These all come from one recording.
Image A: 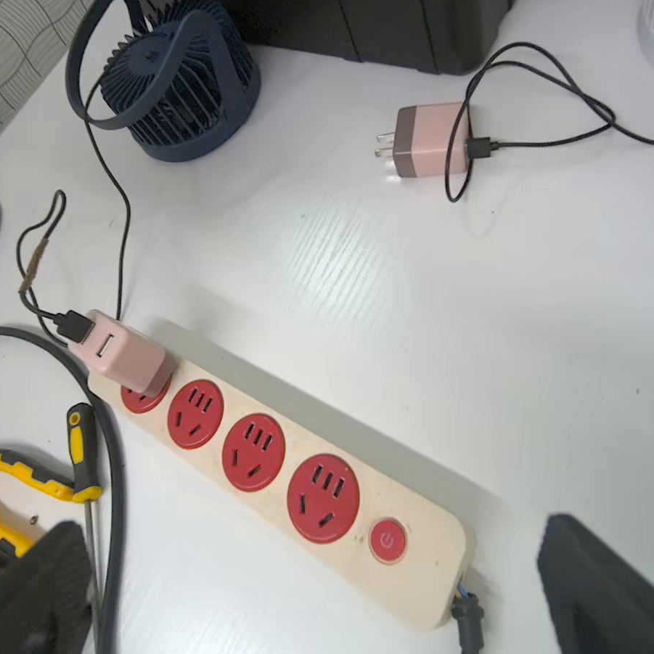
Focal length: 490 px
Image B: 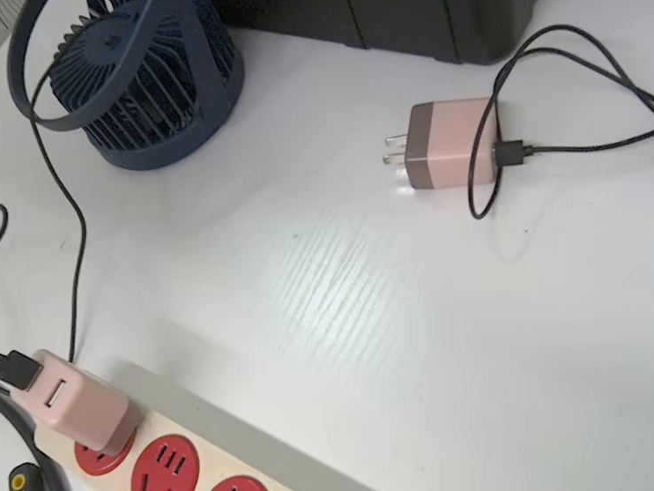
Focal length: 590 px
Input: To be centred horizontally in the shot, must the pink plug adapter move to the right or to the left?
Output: right
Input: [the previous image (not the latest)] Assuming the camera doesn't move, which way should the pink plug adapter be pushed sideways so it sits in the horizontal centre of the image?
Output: right
